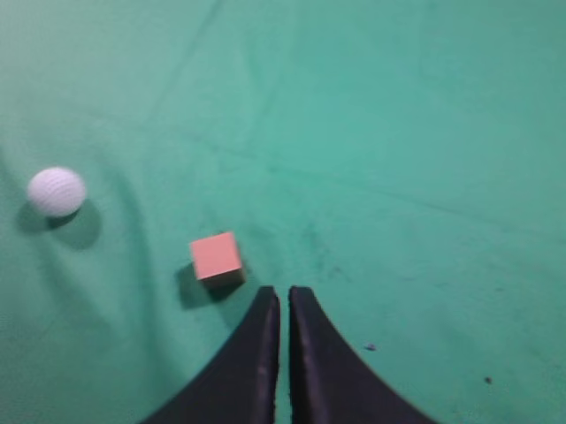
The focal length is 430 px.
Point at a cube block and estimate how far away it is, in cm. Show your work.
Position in the image: (217, 256)
Edges: (194, 269), (241, 257)
Size in the image = sqrt((241 - 194)^2 + (269 - 257)^2) = 49 px
True size: about 3.3 cm
Distance from the camera = focal length * true size / size in the image = 430 * 3.3 / 49 = 29.0 cm
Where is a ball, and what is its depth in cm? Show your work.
Position in the image: (57, 191)
Edges: (56, 167), (56, 217)
Size in the image = 217 - 167 = 50 px
True size: about 4.0 cm
Distance from the camera = focal length * true size / size in the image = 430 * 4.0 / 50 = 34.4 cm
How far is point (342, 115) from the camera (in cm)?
41.6
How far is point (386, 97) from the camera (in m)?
0.425
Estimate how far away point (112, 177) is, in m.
0.387
